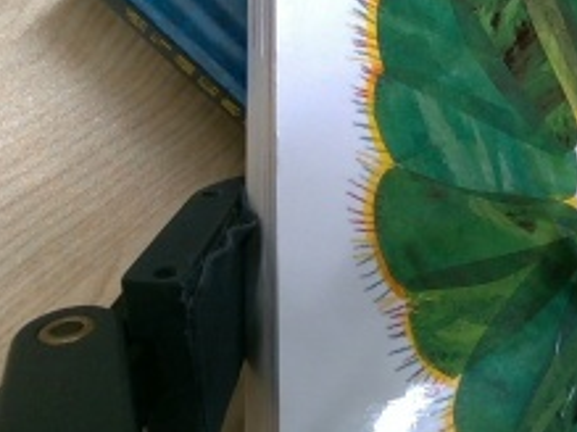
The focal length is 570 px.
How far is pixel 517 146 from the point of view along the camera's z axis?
8.8 centimetres

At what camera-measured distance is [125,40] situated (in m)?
0.12

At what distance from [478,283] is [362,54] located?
0.04m

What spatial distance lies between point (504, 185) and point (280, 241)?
0.04 m

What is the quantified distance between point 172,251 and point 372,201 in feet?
0.09

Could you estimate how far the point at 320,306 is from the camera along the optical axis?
0.07 metres

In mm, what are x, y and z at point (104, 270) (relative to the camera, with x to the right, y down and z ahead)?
(-33, 10, 112)

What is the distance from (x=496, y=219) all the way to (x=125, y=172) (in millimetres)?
70

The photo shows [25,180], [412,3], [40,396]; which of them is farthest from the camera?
[25,180]

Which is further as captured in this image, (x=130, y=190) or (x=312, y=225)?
(x=130, y=190)

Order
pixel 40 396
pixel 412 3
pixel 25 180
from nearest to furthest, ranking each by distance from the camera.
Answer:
pixel 40 396 < pixel 412 3 < pixel 25 180

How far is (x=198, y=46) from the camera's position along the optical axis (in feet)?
0.30

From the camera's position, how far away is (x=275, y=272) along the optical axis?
0.237ft

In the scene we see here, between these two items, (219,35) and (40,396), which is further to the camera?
(219,35)

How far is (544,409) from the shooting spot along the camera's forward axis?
8.3 centimetres

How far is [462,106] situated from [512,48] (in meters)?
0.02

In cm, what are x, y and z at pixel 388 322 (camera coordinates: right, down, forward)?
(1.4, 1.4, 7.6)

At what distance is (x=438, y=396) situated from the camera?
77mm

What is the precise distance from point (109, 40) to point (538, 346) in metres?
0.10

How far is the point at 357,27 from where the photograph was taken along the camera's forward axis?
80 millimetres

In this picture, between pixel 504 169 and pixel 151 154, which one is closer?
pixel 504 169

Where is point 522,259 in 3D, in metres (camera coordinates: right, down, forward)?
(0.037, 0.007, 0.085)

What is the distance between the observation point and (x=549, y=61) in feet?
0.30
